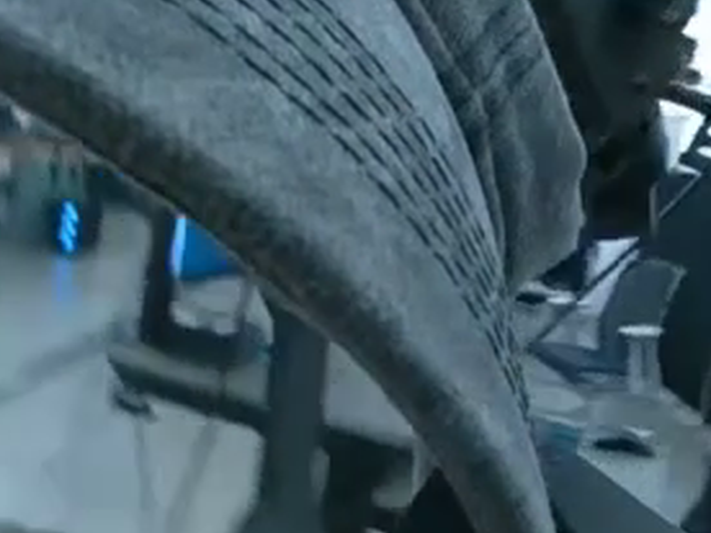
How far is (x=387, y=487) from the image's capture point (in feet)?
3.42

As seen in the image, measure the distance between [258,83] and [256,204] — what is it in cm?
1.3

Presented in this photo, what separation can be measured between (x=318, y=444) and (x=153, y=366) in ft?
1.73

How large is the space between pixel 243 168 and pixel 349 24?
24 mm

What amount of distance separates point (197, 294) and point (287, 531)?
1.857ft

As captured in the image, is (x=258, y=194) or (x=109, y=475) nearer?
(x=258, y=194)

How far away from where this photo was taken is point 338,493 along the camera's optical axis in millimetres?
1055

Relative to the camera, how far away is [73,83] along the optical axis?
0.218 ft

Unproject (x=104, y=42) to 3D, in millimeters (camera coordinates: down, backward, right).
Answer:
(-18, -69, -20)

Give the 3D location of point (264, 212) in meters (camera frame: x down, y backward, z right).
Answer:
(-0.004, -0.071, -0.007)

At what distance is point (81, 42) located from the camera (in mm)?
68

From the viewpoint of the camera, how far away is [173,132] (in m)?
0.07

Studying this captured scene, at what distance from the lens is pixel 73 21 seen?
2.70 inches

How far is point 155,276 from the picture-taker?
114.0 cm

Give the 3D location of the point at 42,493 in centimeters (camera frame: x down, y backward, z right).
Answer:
(76.3, -282.8, -104.3)

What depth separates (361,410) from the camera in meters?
1.08

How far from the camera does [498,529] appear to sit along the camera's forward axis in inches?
2.87

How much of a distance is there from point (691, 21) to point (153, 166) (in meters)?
0.31
